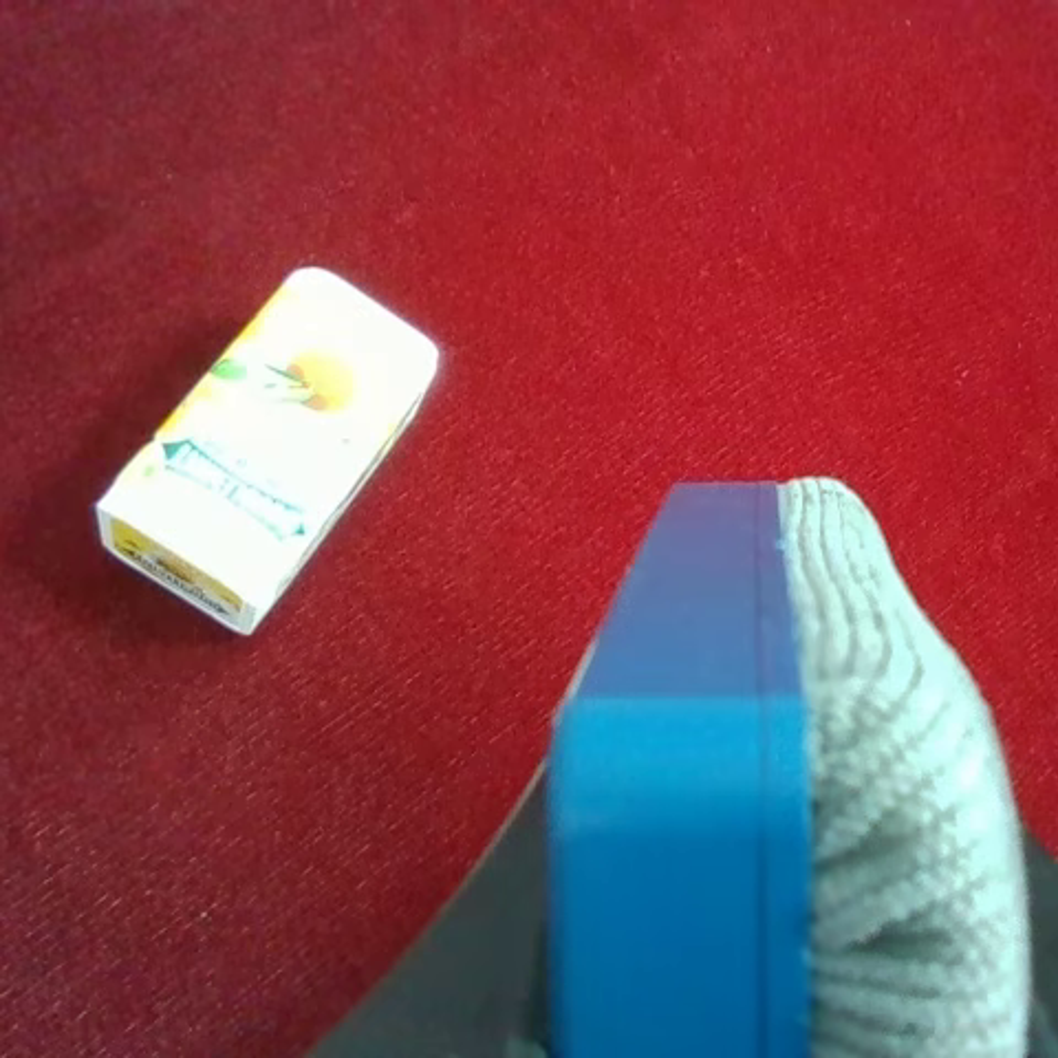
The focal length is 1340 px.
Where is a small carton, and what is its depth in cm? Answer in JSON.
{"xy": [265, 450], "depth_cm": 31.3}
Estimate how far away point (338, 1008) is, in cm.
32.4
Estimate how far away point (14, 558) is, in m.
0.326
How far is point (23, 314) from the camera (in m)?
0.343
